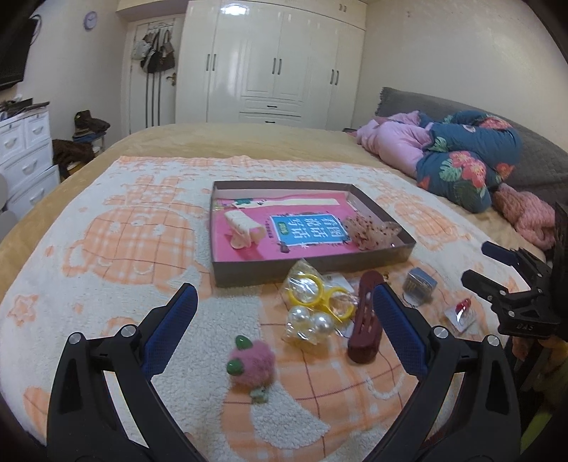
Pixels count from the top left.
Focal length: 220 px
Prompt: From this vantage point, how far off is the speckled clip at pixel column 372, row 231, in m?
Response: 0.318 metres.

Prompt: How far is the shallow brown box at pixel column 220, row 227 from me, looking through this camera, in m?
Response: 0.332 metres.

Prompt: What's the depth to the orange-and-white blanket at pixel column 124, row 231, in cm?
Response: 28.0 centimetres.

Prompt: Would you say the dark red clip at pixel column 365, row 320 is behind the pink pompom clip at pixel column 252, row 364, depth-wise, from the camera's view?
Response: Yes.

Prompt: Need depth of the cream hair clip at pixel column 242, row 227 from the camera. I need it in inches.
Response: 10.9 inches.

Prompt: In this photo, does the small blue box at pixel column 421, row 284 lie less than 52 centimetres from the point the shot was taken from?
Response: Yes.

